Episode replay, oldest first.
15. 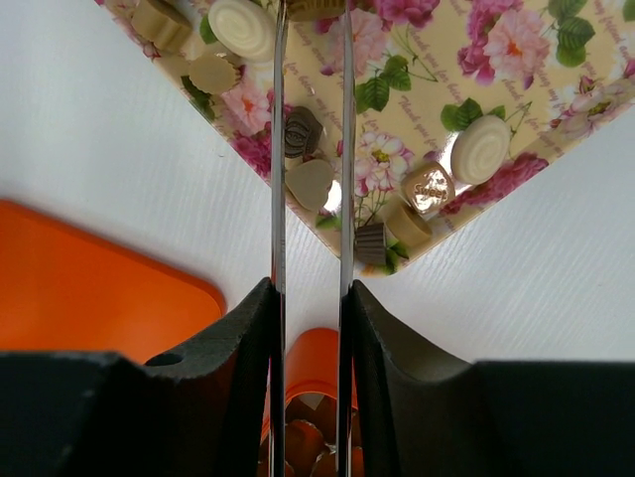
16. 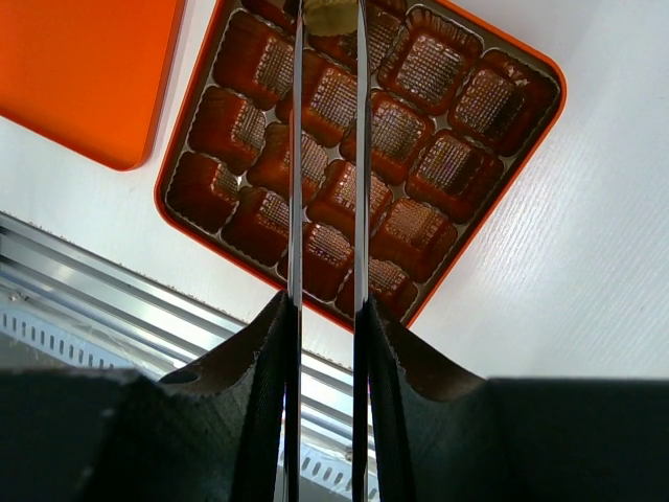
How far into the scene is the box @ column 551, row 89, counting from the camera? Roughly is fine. 20 cm
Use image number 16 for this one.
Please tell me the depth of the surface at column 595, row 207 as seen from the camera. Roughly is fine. 26 cm
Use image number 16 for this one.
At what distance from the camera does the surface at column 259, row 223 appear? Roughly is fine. 28 cm
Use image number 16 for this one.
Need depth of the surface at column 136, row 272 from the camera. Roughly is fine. 35 cm
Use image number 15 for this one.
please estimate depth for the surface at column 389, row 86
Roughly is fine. 21 cm
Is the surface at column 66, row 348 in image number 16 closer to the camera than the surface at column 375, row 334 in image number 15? no
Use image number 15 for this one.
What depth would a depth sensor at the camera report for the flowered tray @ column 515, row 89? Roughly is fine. 20 cm
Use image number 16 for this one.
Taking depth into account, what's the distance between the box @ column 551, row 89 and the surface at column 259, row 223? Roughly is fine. 19 cm
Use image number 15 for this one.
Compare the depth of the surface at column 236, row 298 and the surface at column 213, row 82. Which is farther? the surface at column 236, row 298
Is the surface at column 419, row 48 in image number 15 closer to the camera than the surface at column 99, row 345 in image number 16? yes
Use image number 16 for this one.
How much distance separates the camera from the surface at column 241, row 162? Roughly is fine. 26 cm
